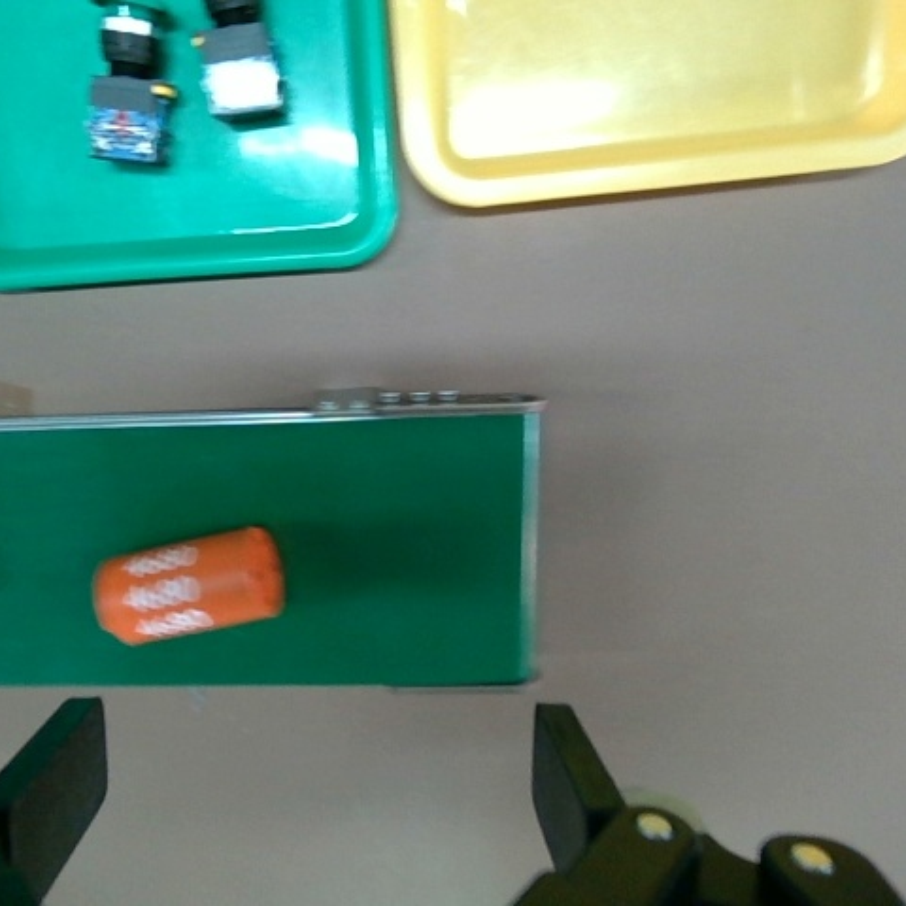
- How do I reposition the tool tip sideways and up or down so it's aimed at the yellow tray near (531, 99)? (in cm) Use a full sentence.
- Aiming the tool tip at the yellow tray without moving forward requires 9.5 centimeters right and 21.9 centimeters up.
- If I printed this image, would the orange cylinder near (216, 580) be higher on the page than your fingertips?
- Yes.
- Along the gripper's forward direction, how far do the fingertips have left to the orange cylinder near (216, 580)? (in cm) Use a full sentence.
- Along the tool axis, the orange cylinder near (216, 580) sits beyond the tool tip by 18.5 centimeters.
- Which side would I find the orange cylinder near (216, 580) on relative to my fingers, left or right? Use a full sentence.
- Relative to the gripper, the orange cylinder near (216, 580) is on the left.
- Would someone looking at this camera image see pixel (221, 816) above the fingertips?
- No.
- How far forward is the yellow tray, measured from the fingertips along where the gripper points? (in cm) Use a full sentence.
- The approach-axis offset between the TCP and the yellow tray is 24.1 centimeters.
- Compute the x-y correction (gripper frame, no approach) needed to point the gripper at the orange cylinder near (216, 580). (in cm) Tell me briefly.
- Move 6.3 centimeters left and 2.1 centimeters down.
